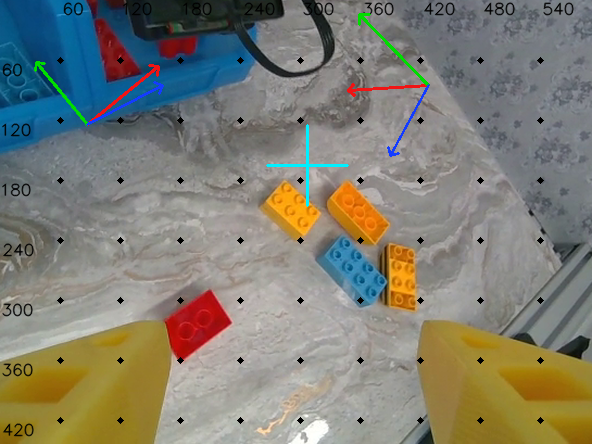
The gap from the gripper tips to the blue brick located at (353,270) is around 31.2 cm.
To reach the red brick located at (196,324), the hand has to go left.
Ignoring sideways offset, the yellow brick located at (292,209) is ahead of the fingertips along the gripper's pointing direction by 27.5 cm.
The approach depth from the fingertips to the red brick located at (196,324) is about 17.1 cm.
